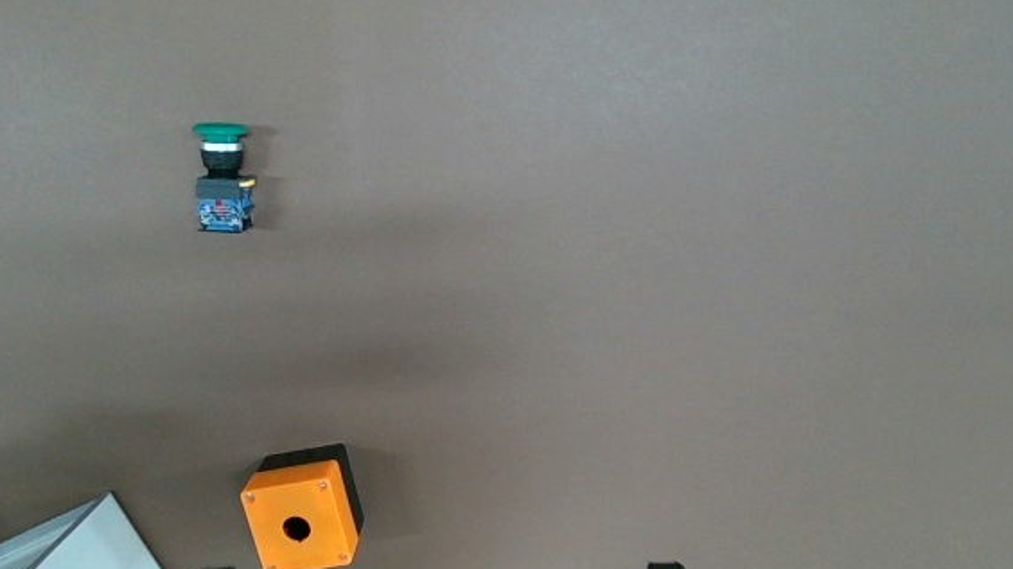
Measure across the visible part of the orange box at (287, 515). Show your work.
Actual span: about 8.4 cm
Edges: (249, 525), (356, 498)
Span in the image = sqrt((356 - 249)^2 + (525 - 498)^2) = 110 px
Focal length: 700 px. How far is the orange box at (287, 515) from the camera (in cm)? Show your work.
Depth = focal length * actual span / span in the image = 700 * 8.4 / 110 = 53.5 cm
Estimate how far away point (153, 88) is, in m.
0.516
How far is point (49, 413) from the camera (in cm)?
58.4
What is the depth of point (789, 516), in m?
0.612
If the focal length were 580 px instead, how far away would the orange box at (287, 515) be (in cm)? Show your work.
Depth = focal length * actual span / span in the image = 580 * 8.4 / 110 = 44.3 cm
